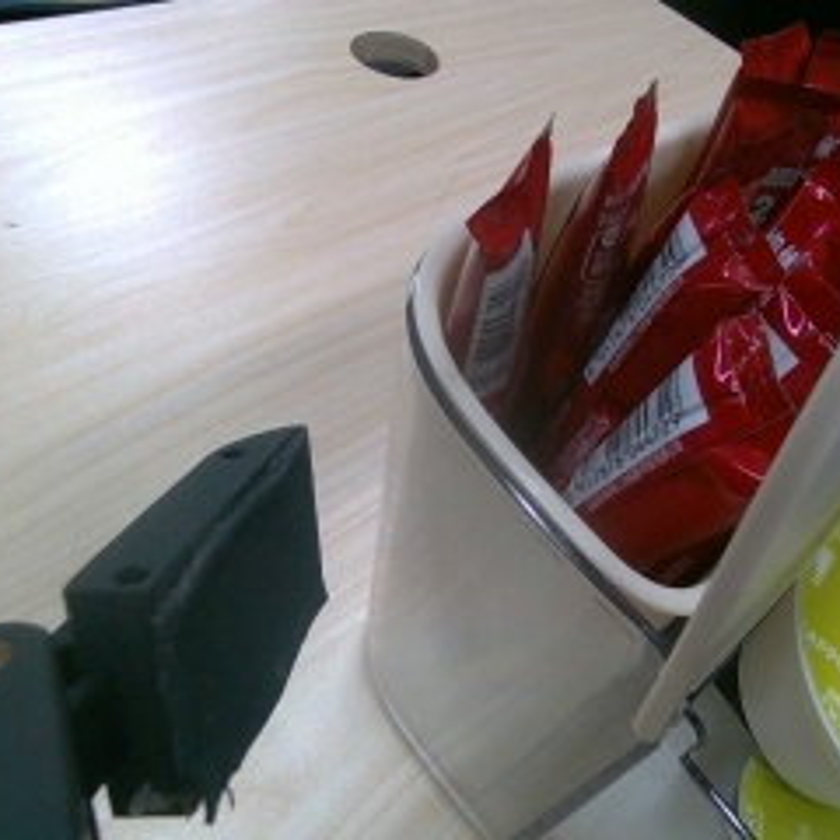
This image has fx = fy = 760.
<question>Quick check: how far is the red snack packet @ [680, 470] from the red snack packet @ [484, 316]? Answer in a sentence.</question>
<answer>It's about 3.6 centimetres.</answer>
